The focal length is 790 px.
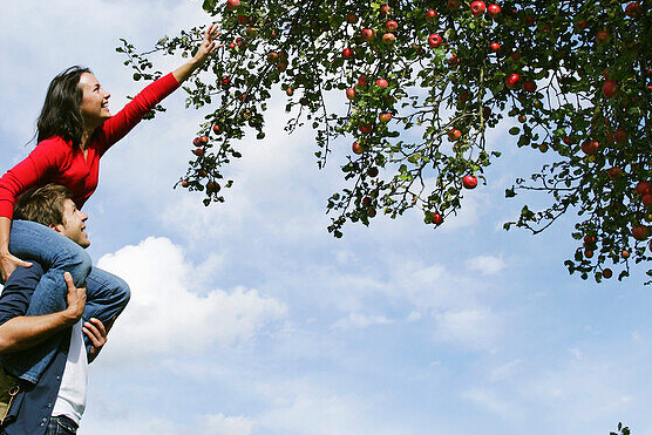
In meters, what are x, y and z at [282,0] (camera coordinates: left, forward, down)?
(0.33, 5.84, -1.63)

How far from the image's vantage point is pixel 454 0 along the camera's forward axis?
537cm

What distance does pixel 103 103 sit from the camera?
14.4 feet

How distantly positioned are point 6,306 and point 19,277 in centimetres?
14

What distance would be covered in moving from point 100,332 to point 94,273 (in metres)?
0.28

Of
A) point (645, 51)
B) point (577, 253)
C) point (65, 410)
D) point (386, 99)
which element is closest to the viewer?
point (65, 410)

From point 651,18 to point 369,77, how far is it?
184 cm

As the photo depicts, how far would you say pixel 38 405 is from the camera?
3.03 m

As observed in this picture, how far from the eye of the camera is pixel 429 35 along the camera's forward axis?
5.31 meters

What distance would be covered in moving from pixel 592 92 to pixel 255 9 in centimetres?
247

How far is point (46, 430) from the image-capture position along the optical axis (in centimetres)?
300

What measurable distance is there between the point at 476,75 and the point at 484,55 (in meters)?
0.20

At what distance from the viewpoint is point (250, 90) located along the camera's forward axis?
6559 millimetres

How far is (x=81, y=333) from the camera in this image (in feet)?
11.0

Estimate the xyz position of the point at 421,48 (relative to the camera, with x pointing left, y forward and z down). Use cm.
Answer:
(-65, 554, -118)

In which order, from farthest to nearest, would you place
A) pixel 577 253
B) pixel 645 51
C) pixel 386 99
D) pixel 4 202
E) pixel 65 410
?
pixel 577 253
pixel 386 99
pixel 645 51
pixel 4 202
pixel 65 410

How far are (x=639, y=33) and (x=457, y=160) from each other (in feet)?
4.25

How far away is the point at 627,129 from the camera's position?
4.57 m

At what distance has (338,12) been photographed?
5.91m

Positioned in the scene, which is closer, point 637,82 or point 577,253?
point 637,82

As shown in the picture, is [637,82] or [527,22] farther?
[527,22]

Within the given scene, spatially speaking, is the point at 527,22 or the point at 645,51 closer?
the point at 645,51

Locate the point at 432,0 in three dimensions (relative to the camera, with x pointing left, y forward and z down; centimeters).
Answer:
(-73, 555, -152)
